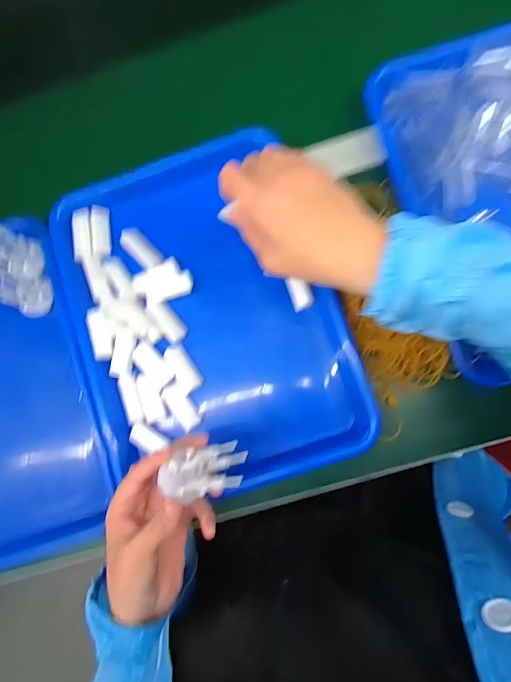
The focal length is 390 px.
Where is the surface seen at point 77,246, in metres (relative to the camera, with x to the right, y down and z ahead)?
(-0.183, -0.097, 0.399)

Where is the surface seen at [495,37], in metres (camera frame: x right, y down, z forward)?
(0.238, -0.301, 0.384)

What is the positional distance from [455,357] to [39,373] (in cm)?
53.7

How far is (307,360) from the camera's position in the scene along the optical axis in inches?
15.29

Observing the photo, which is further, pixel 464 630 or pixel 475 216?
pixel 475 216

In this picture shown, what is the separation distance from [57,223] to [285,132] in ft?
1.993

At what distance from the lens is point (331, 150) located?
423 millimetres

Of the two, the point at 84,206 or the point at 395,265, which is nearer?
the point at 395,265

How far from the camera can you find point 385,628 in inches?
9.06

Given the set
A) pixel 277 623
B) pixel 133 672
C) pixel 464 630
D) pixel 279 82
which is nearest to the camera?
pixel 464 630

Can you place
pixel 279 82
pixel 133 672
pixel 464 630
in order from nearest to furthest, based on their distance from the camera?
pixel 464 630 → pixel 133 672 → pixel 279 82

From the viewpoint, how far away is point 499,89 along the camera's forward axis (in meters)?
0.376

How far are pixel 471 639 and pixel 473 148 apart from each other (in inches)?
15.49

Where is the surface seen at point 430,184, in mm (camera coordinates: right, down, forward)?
(171, -153, 378)

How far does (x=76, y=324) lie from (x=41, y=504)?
0.400m

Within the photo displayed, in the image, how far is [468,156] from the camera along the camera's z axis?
1.222 feet

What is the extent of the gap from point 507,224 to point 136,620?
0.476 metres

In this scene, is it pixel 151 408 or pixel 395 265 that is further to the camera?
pixel 151 408

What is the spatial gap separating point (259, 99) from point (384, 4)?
0.272 meters

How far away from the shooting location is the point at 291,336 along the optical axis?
1.284 feet

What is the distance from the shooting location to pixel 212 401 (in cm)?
38.5

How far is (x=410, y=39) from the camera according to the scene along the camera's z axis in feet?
2.383

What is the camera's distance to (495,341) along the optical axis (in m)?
0.252
